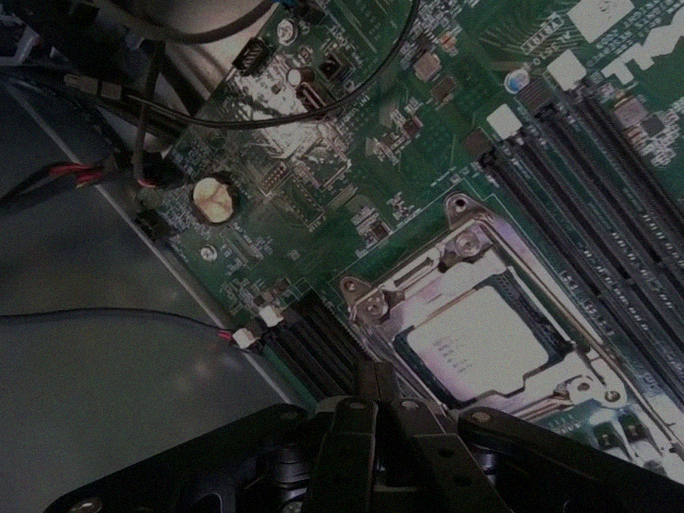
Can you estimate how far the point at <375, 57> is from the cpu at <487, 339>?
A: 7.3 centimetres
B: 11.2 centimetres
B

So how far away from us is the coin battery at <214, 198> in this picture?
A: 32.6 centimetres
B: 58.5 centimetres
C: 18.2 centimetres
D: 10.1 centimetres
C

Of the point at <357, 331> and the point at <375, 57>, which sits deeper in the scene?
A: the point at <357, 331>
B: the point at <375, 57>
A

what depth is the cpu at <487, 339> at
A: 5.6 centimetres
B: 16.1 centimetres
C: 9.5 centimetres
B

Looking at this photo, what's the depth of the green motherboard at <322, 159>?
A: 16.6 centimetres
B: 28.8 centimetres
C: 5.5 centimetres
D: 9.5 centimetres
A

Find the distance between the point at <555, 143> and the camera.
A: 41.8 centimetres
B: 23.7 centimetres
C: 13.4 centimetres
C

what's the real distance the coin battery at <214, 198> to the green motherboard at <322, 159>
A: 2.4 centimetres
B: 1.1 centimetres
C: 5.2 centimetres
C

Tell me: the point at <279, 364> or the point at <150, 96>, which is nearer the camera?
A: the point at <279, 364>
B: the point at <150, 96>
B

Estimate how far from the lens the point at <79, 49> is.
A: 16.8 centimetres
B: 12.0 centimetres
A

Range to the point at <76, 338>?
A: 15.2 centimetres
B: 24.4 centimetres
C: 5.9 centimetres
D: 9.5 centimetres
A

